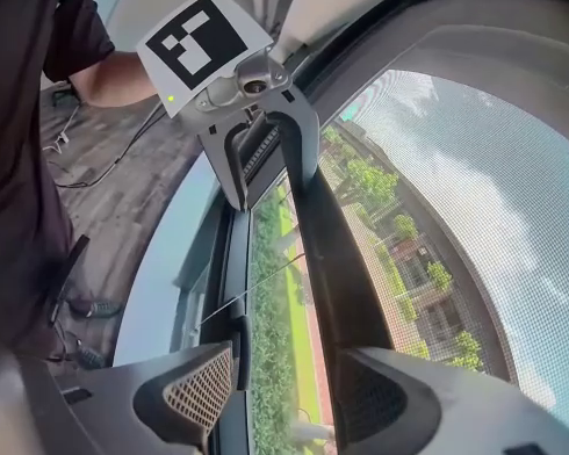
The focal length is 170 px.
Weighing the surface at (121, 229) against the bar at (343, 296) for camera distance, the nearer is the bar at (343, 296).
As the crow flies, the surface at (237, 100) to the surface at (160, 200) is 1.67 m.
The camera is separated from the surface at (167, 177) by 1.64 m.
The estimated depth of the surface at (160, 200) from the camera is 1.41 m.
Along the optical axis, the surface at (208, 103) is offset behind the surface at (352, 385) by 0.07 m.
